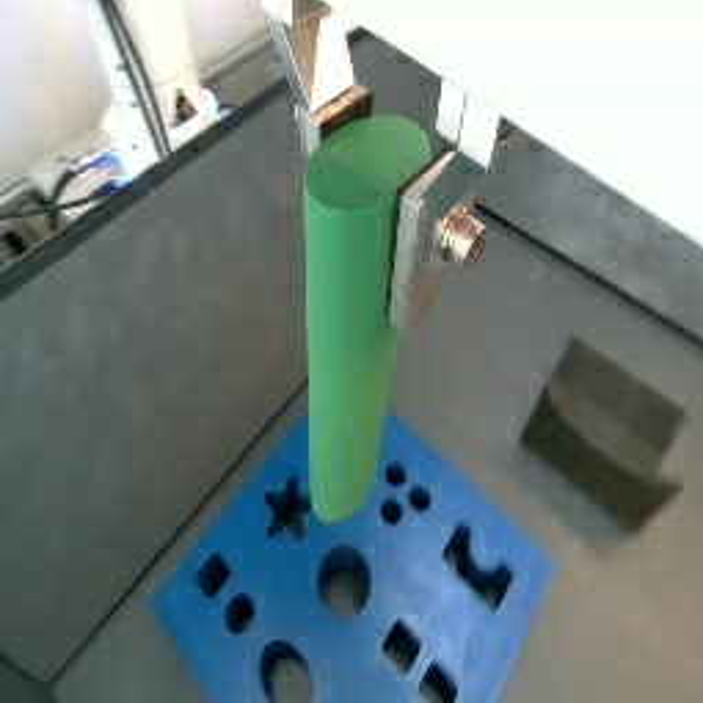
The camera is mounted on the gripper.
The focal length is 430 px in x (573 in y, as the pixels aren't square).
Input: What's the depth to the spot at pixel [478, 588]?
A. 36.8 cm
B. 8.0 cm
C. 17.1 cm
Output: A
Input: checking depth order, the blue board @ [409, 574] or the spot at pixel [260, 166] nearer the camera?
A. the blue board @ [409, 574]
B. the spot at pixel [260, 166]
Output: A
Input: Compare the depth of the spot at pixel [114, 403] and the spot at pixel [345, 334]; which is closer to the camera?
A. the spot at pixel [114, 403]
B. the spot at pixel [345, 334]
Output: B
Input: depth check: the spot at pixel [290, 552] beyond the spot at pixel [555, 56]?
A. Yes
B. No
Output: A
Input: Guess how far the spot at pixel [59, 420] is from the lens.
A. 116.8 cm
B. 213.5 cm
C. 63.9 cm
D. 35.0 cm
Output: D
